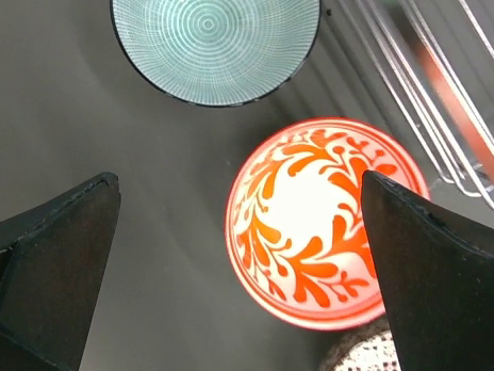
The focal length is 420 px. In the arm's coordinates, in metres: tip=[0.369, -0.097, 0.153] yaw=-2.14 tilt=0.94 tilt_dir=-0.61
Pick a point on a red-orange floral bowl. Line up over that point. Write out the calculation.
Red-orange floral bowl: pixel (297, 244)
Going straight down, the gripper lands at: (230, 170)
Error right in the image ≈ 0.042 m
Error up in the image ≈ -0.048 m
Image right, in the arm's axes = (cos(yaw), sin(yaw)) = (cos(-2.14), sin(-2.14)) = (-0.539, -0.842)
Image up, in the arm's axes = (-sin(yaw), cos(yaw)) = (0.842, -0.539)
Move = error right * image right + error up * image up = 0.042 * (-0.539, -0.842) + (-0.048) * (0.842, -0.539) = (-0.063, -0.009) m
New position = tip + move = (0.369, -0.097) + (-0.063, -0.009) = (0.306, -0.106) m
Length of the move = sqrt((-0.063)^2 + (-0.009)^2) = 0.064 m
Lined up to begin with (within 0.02 m)? 0.064 >= 0.02, so no
